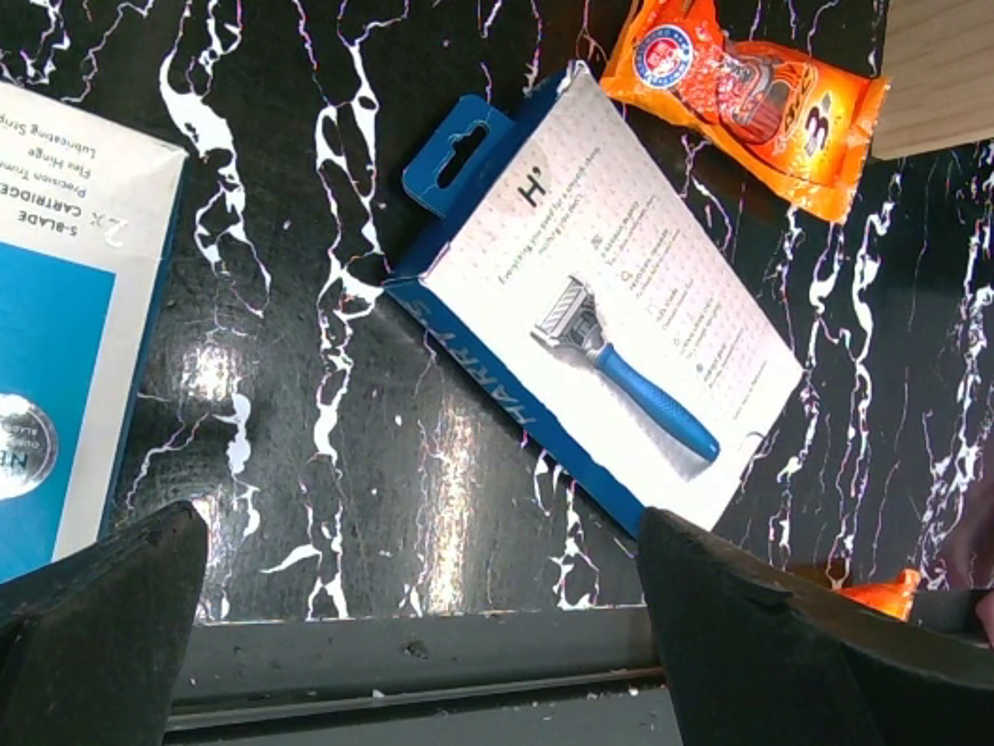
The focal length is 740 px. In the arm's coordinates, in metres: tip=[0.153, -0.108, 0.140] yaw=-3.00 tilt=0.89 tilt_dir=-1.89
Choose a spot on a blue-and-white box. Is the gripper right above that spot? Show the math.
Blue-and-white box: at (560, 204)
Going straight down, the gripper lands at: (250, 447)
Gap right in the image ≈ 0.111 m
Gap up in the image ≈ 0.091 m
Image right, in the arm's axes = (cos(yaw), sin(yaw)) = (cos(-3.00), sin(-3.00)) = (-0.990, -0.141)
Image up, in the arm's axes = (-sin(yaw), cos(yaw)) = (0.141, -0.990)
Move = gap right × image right + gap up × image up = 0.111 × (-0.990, -0.141) + 0.091 × (0.141, -0.990) = (-0.097, -0.106) m
Goal = tip + move = (0.153, -0.108) + (-0.097, -0.106) = (0.056, -0.214) m
Length of the move = √((-0.097)² + (-0.106)²) = 0.144 m
Lined up (within 0.02 m)? 0.144 ≥ 0.02, so no
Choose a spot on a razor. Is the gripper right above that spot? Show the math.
Razor: at (573, 332)
Going straight down, the gripper lands at: (250, 447)
Gap right in the image ≈ 0.118 m
Gap up in the image ≈ 0.043 m
Image right, in the arm's axes = (cos(yaw), sin(yaw)) = (cos(-3.00), sin(-3.00)) = (-0.990, -0.141)
Image up, in the arm's axes = (-sin(yaw), cos(yaw)) = (0.141, -0.990)
Move = gap right × image right + gap up × image up = 0.118 × (-0.990, -0.141) + 0.043 × (0.141, -0.990) = (-0.111, -0.059) m
Goal = tip + move = (0.153, -0.108) + (-0.111, -0.059) = (0.042, -0.167) m
Length of the move = √((-0.111)² + (-0.059)²) = 0.126 m
Lined up (within 0.02 m)? 0.126 ≥ 0.02, so no
